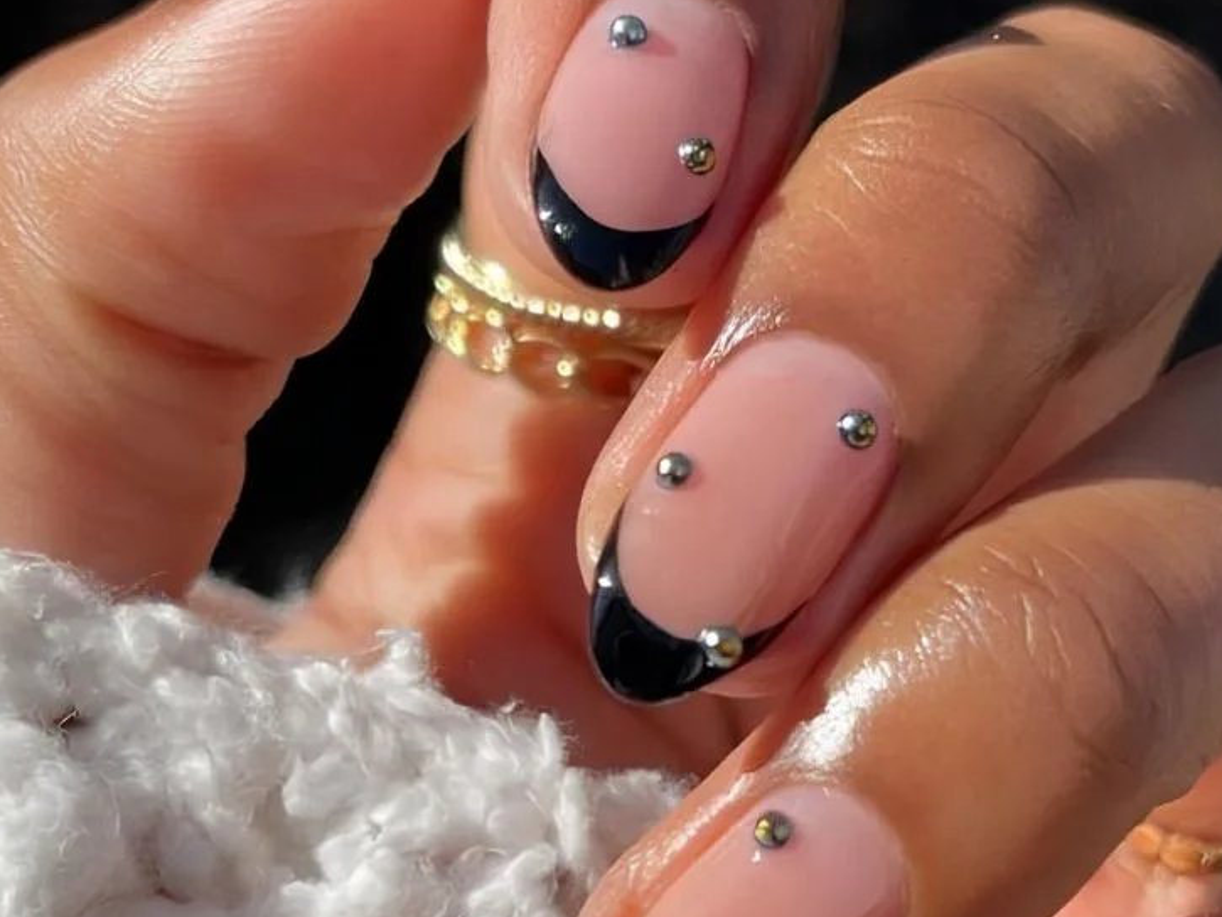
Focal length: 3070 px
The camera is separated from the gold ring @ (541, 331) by 0.146 metres.
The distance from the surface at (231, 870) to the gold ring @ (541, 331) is 0.034 metres.
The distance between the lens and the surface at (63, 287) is 0.138 metres.
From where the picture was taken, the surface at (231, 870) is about 0.124 metres away.
